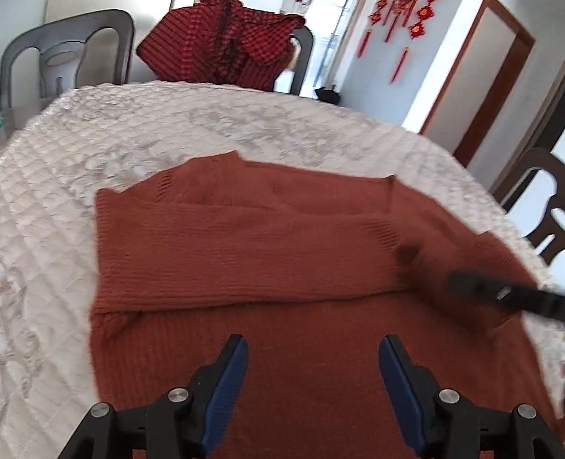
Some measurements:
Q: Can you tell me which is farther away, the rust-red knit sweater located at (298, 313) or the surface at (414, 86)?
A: surface at (414, 86)
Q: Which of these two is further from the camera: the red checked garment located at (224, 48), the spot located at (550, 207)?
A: red checked garment
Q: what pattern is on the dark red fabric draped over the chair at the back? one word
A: checked
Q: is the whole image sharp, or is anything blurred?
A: The gripper at the right edge is blurred, while most of the table area is reasonably clear.
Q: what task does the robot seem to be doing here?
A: folding a garment
